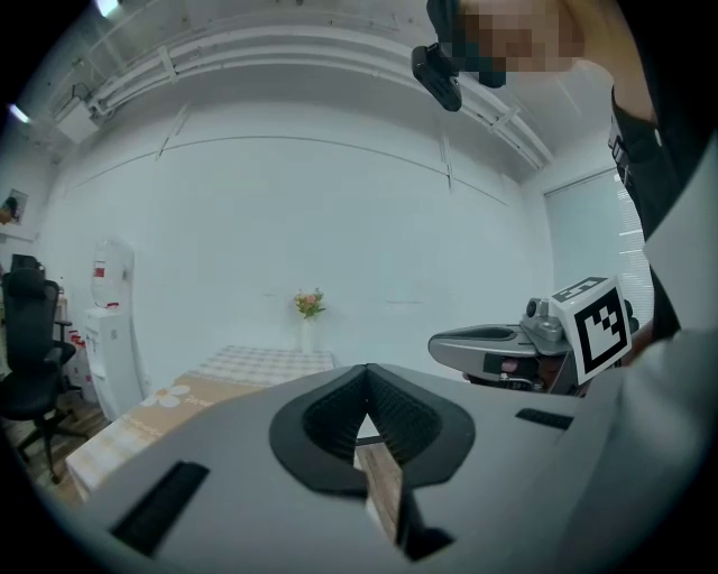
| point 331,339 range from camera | 95 cm |
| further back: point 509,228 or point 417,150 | point 509,228 |
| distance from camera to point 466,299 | 121 cm |
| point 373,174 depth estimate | 105 cm |
